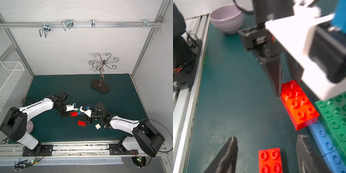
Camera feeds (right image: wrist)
<question>Tell me whether the loose red brick at (270, 165) is above or below the gripper axis in the wrist view, and how far.</question>
<answer>0.099 m down</answer>
<question>Is the gripper more to the left than the loose red brick at (270, 165) is? Return a boolean.</question>
<answer>true</answer>
<question>How far ahead of your fingertips is the loose red brick at (270, 165), counting only the way the gripper faces?</question>
<answer>approx. 0.040 m</answer>
